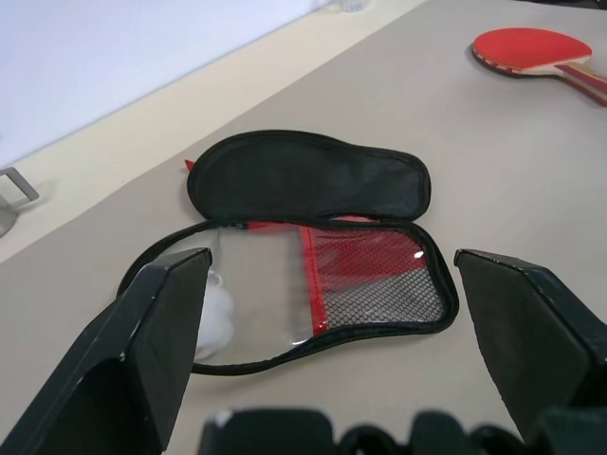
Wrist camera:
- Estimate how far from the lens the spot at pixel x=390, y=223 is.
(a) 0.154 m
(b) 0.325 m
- (b)
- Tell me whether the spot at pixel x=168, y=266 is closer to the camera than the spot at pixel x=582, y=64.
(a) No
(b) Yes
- (b)
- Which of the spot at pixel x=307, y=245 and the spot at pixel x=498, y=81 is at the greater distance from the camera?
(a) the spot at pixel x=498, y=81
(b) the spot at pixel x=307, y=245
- (a)
